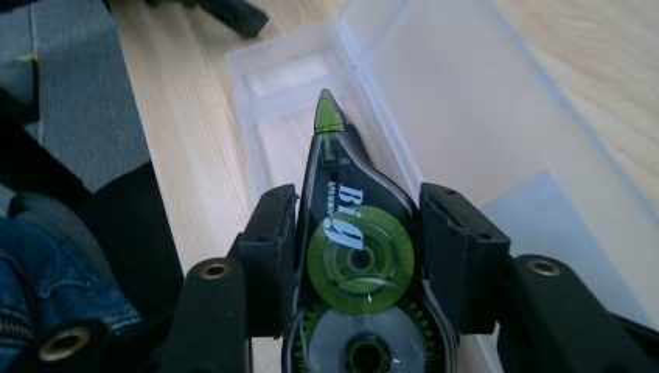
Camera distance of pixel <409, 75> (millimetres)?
210 millimetres from the camera.
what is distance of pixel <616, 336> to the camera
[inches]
That's 2.0 inches.
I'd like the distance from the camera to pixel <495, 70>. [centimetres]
Pixel <495, 70> sits about 20.5 centimetres away.
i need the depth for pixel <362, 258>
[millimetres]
Roughly 89 millimetres from the viewpoint.
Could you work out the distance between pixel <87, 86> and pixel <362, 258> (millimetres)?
1376 millimetres
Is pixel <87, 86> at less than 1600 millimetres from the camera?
yep
